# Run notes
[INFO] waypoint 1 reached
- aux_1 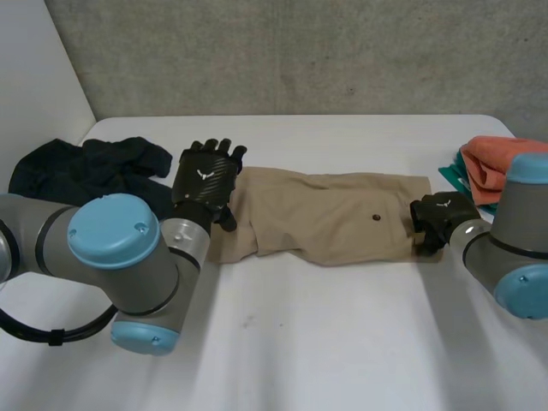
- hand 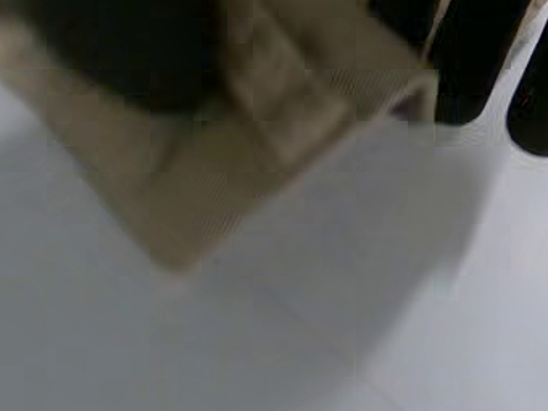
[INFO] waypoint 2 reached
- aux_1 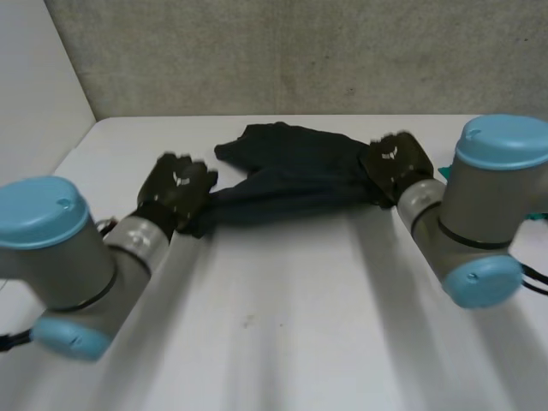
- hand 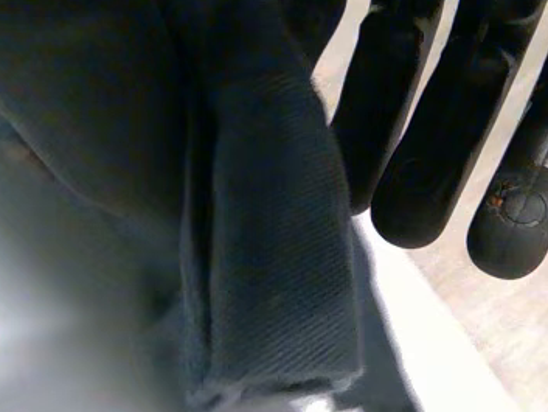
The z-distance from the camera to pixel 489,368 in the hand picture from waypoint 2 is 23.2 inches.
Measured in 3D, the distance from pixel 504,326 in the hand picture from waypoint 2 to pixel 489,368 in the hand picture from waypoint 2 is 1.9 inches.
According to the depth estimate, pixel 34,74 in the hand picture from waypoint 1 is 5.2 inches from the camera.
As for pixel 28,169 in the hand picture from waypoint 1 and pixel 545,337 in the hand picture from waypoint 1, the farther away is pixel 545,337 in the hand picture from waypoint 1.
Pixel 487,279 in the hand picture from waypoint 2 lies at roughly 23.3 inches from the camera.
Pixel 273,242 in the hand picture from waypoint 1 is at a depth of 5.3 inches.
